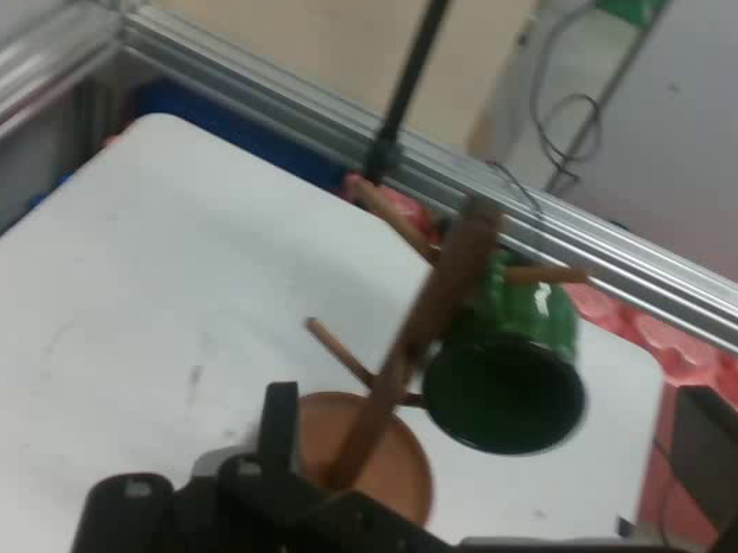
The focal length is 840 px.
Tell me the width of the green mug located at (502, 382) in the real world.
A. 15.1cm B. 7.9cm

B

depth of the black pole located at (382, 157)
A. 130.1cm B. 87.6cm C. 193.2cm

B

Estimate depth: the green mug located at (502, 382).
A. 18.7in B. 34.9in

A

